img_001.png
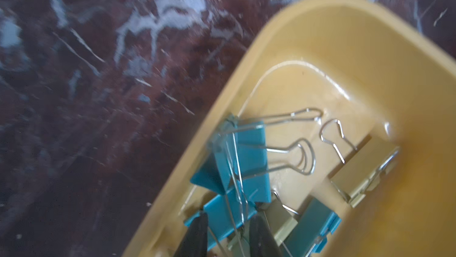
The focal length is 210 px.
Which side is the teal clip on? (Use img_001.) right
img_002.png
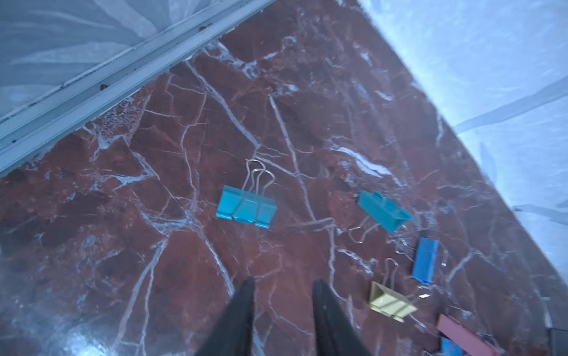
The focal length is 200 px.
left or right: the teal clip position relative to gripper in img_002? right
